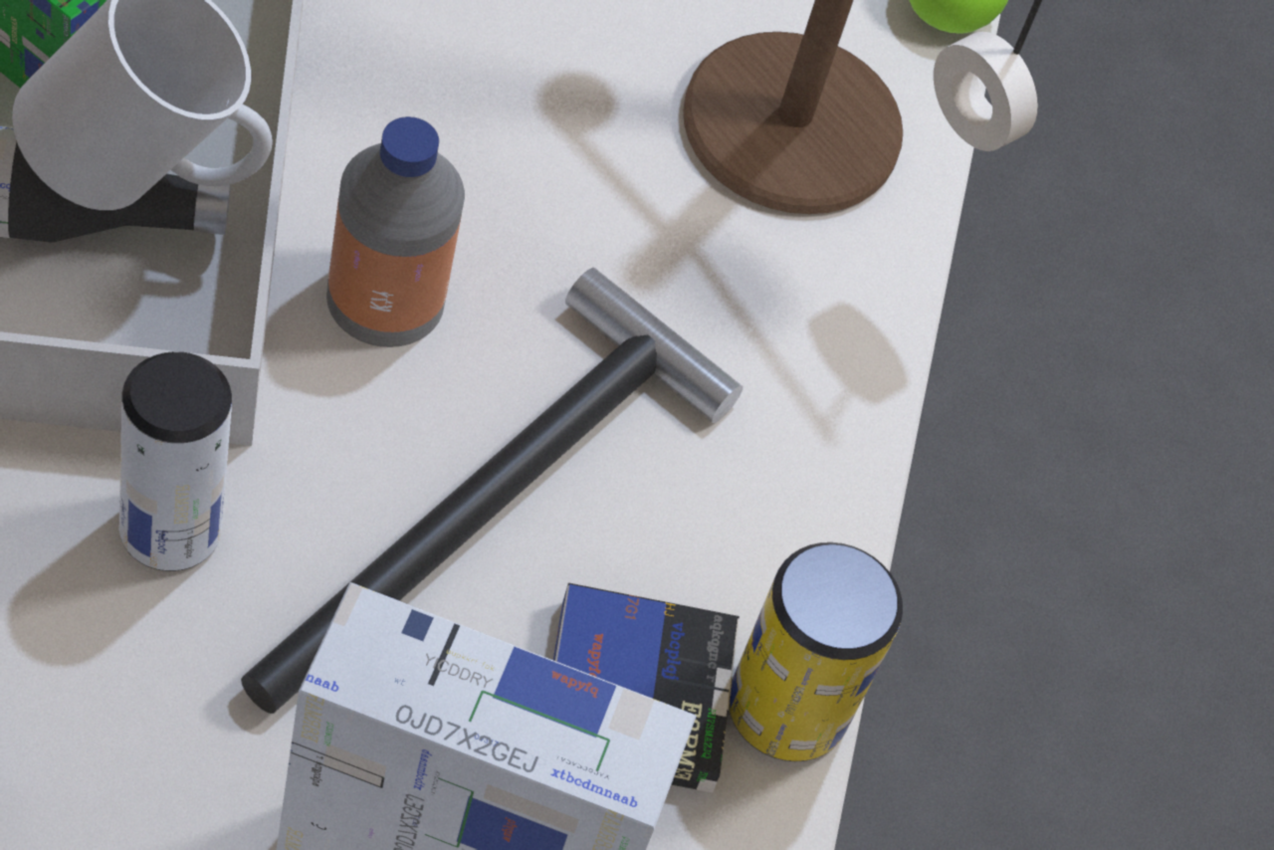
Prompt: Identify the one closer to the camera: the can @ (x=173, y=460) or pixel (x=223, y=0).
Response: can @ (x=173, y=460)

Prompt: If I'm looking through this camera, how far away is the mug @ (x=122, y=123)? (Unit: meters) Leave out the unit.
Response: 1.43

Prompt: Say the depth of the hammer @ (x=518, y=464). (Unit: meters) Leave out the unit.
Response: 1.49

Prompt: Give the depth of pixel (x=596, y=517) relative to the camera. (Unit: meters) Leave out the unit.
Response: 1.51

Prompt: Is it the case that pixel (x=1267, y=152) lies farther from the camera than pixel (x=701, y=180)? Return a boolean.
Response: true

Prompt: Can you tell me which is farther away, pixel (x=206, y=179) or pixel (x=636, y=827)?
Response: pixel (x=206, y=179)

